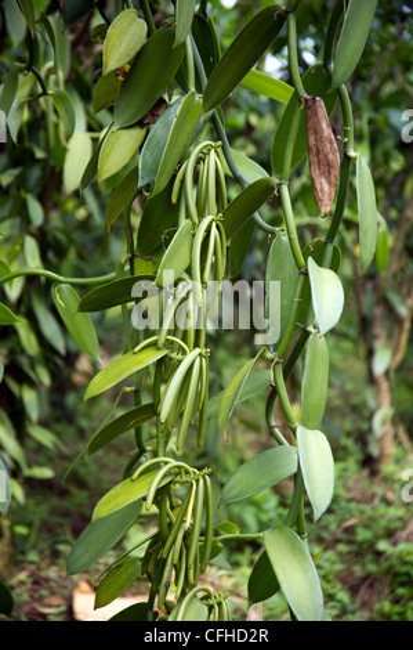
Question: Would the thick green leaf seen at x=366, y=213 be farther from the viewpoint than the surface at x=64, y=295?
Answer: No.

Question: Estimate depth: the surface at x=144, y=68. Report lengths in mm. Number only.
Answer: 1180

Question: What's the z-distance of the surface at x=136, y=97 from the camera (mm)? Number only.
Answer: 1185

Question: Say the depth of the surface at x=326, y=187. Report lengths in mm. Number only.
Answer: 1098

